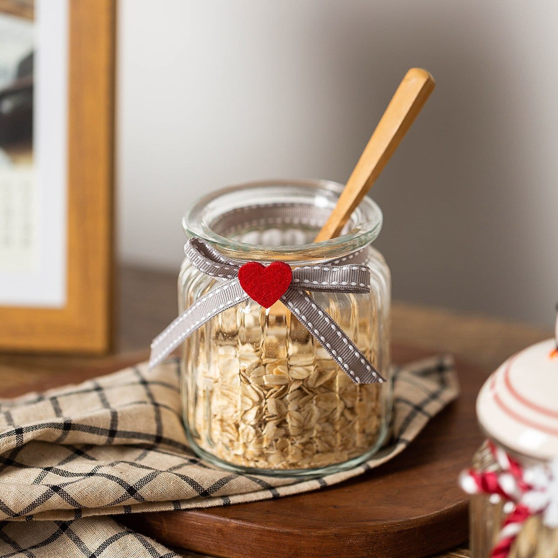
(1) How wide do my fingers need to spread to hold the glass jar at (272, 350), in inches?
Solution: 3
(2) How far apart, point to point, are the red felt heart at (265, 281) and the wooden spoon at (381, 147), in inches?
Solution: 3
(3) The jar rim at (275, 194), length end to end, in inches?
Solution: 3
